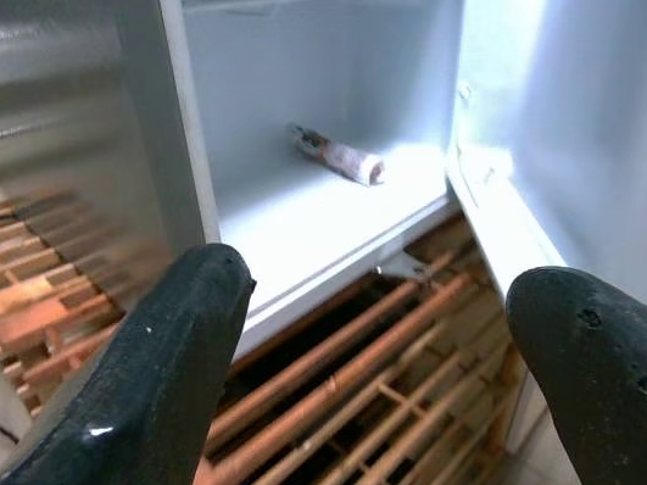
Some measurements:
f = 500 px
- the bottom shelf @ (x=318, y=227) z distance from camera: 431 mm
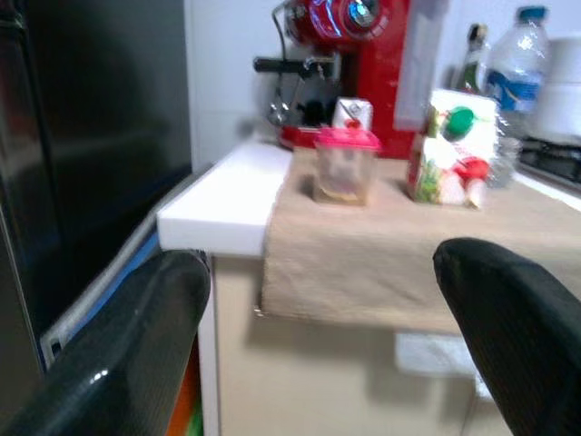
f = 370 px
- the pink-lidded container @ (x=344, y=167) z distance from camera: 348 mm
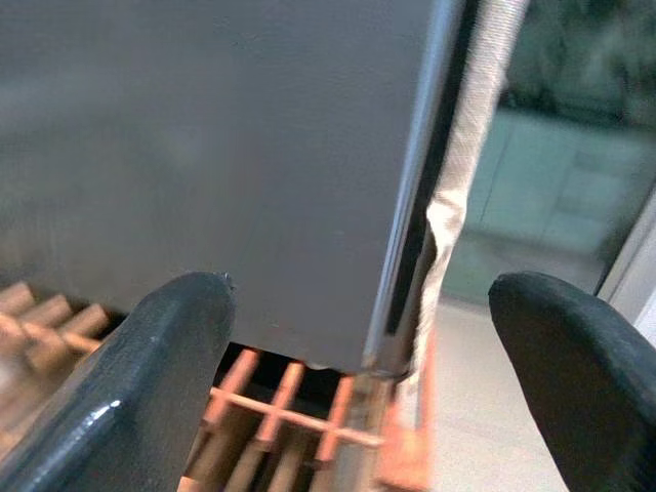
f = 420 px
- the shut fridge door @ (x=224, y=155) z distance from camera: 285 mm
